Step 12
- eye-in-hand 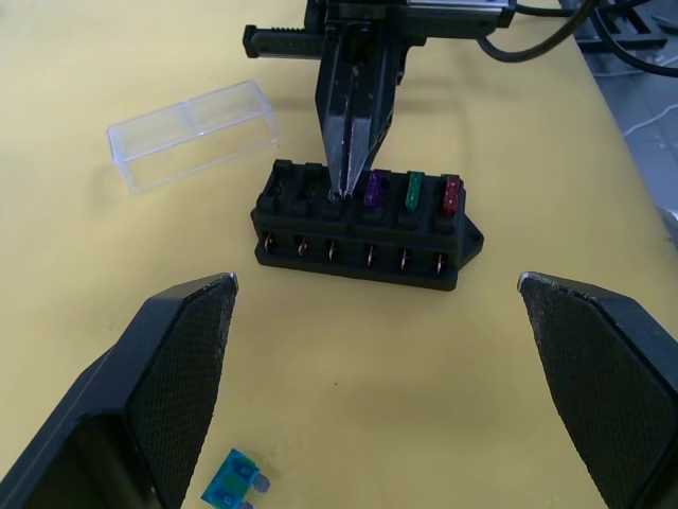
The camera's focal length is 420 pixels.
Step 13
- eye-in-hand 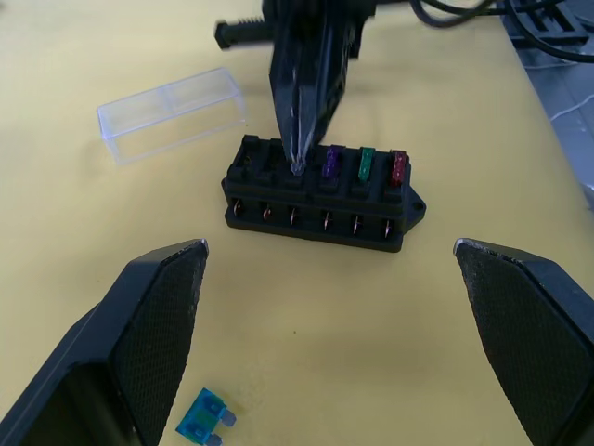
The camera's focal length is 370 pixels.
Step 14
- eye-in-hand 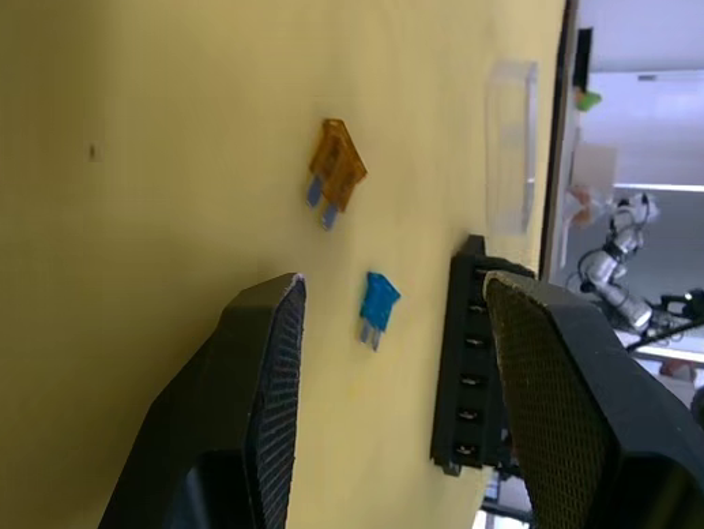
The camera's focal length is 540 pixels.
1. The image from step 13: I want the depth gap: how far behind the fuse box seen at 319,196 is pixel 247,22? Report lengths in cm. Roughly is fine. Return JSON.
{"answer_cm": 3}
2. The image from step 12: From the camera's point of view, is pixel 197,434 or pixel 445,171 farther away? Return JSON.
{"answer": "pixel 445,171"}
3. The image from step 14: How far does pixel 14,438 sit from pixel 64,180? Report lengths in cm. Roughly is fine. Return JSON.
{"answer_cm": 3}
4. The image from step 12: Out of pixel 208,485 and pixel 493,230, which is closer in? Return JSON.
{"answer": "pixel 208,485"}
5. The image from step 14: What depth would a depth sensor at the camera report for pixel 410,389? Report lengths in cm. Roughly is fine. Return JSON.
{"answer_cm": 20}
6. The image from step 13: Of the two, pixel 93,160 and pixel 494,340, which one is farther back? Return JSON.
{"answer": "pixel 93,160"}
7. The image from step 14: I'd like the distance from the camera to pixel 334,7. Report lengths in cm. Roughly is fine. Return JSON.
{"answer_cm": 12}
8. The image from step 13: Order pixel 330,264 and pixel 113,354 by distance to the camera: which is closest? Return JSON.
{"answer": "pixel 113,354"}
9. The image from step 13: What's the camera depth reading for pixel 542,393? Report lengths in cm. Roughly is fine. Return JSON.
{"answer_cm": 7}
